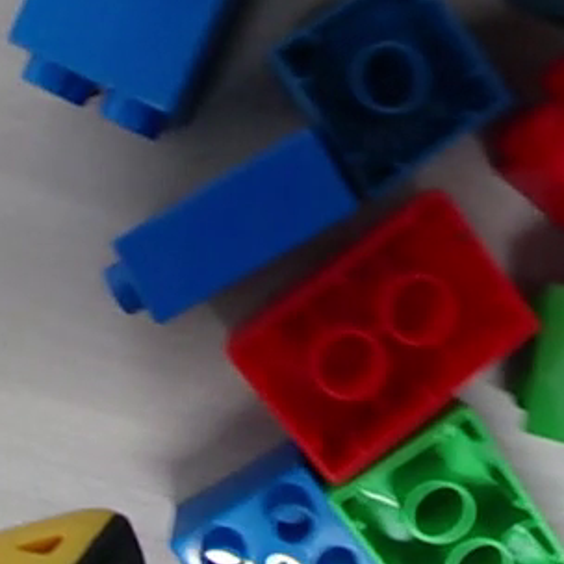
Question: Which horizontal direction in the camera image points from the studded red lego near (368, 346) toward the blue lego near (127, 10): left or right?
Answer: left

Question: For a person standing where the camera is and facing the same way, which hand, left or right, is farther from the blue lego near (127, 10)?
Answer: right

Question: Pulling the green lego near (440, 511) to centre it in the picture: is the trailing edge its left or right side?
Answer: right

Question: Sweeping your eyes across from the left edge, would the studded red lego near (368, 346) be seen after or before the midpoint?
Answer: after

